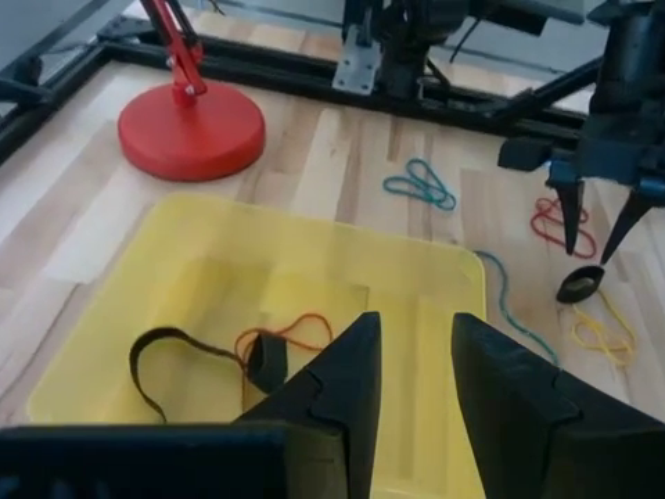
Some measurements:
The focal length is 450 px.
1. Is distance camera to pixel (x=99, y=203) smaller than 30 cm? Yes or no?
No.
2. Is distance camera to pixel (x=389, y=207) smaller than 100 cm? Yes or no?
Yes.
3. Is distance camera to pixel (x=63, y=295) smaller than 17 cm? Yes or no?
No.
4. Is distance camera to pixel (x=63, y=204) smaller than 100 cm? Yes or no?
Yes.
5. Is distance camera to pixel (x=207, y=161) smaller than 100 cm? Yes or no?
Yes.
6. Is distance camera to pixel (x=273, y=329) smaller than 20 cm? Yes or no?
No.
